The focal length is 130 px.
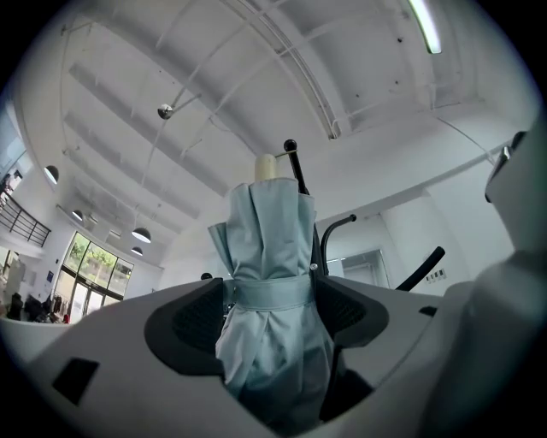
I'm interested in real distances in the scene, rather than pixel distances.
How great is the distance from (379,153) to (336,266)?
241.6 cm

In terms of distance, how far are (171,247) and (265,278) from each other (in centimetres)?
620.6

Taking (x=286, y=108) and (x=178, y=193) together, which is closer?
(x=286, y=108)

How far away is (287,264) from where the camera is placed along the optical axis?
75 millimetres

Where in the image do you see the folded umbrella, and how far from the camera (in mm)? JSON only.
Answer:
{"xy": [269, 239], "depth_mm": 75}

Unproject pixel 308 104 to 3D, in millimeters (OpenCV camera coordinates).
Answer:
(447, -1422, 1307)

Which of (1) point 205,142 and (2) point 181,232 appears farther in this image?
(2) point 181,232

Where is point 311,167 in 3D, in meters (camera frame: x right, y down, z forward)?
(0.532, -0.681, 1.677)

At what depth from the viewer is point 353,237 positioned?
8.757 ft

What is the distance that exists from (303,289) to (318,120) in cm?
202.3

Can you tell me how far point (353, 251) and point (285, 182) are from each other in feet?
10.315

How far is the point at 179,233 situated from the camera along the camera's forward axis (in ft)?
14.174

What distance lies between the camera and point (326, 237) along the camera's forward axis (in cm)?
27.1

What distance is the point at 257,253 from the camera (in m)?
0.076

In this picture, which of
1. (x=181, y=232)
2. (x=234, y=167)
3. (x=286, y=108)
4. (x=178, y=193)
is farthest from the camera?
(x=181, y=232)

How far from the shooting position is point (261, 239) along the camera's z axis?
0.077m

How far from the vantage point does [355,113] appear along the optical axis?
4.213 feet

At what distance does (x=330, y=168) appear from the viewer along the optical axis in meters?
1.455
